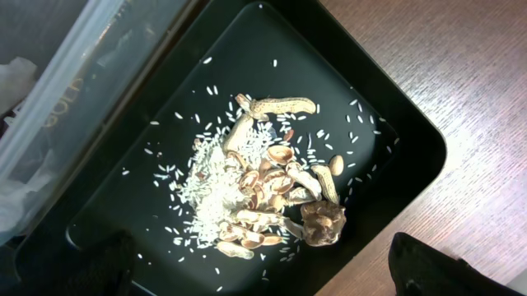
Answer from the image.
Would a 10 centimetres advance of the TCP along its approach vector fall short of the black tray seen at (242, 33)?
yes
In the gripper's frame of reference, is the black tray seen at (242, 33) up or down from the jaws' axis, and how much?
up 6.6 centimetres
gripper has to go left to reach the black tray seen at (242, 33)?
yes
